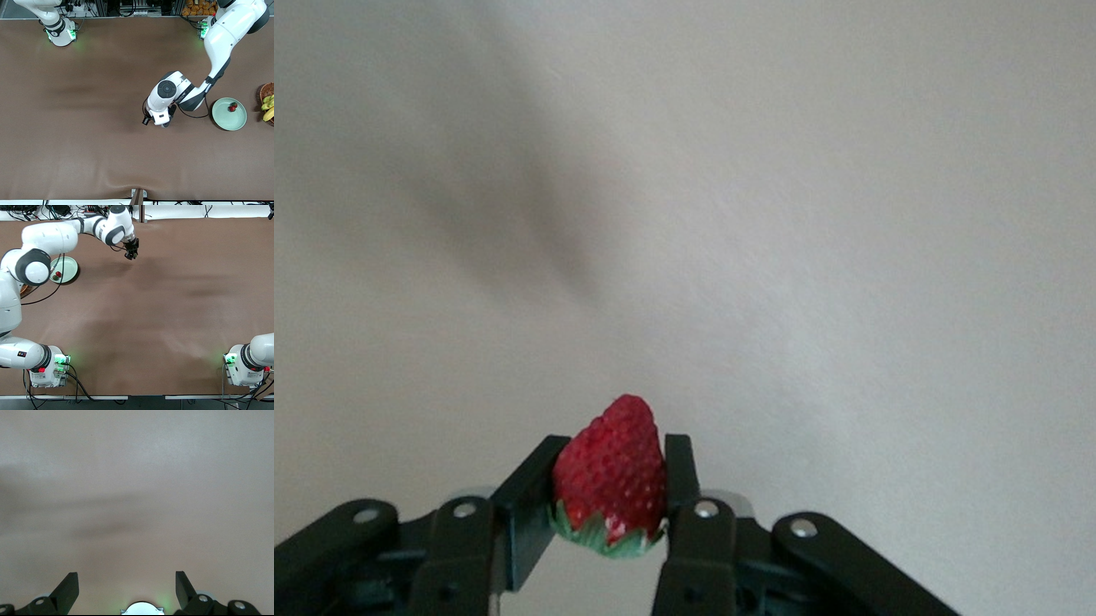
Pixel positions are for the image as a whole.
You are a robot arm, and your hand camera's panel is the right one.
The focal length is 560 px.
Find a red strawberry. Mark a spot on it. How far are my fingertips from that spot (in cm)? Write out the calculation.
Where the fingertips would meet: at (613, 487), depth ≈ 16.4 cm
Red strawberry: at (611, 469), depth ≈ 12.9 cm
Forward = object depth - fingertip depth = 12.9 - 16.4 = -3.5 cm
Right of the fingertips ≈ 0.2 cm
Down from the fingertips ≈ -1.8 cm
Straight-line distance = √(forward² + right² + down²) = √((-3.5)² + 0.2² + (-1.8)²) = 3.9 cm
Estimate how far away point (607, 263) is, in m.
0.235
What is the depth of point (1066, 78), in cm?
22.6
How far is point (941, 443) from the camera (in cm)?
27.5
